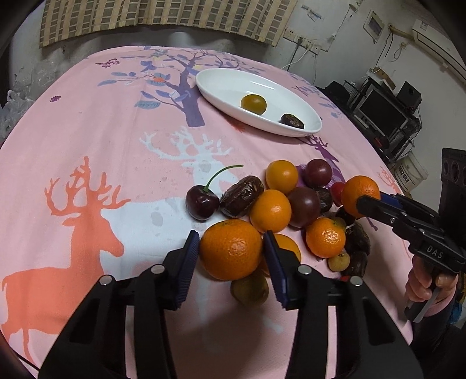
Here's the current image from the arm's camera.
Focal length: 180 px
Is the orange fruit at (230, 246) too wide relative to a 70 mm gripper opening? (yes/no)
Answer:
no
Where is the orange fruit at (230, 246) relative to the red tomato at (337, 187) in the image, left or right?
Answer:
left
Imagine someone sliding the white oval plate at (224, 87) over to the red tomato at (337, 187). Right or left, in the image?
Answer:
right
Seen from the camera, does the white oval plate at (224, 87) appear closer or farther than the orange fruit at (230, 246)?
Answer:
farther
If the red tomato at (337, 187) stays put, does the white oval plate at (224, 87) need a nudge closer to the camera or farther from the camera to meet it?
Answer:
closer
